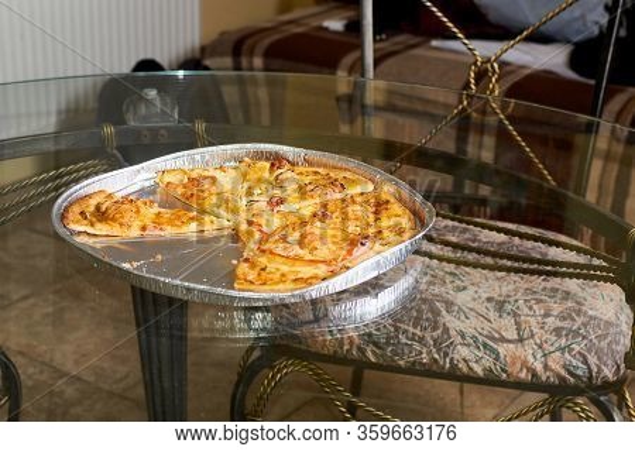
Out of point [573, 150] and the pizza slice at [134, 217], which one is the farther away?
point [573, 150]

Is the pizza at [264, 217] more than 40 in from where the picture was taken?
yes

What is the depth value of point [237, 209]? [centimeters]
134.9 cm

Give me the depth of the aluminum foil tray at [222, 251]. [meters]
1.257 m

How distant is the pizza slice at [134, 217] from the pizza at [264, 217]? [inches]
4.8 in

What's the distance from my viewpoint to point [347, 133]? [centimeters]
168.4 cm

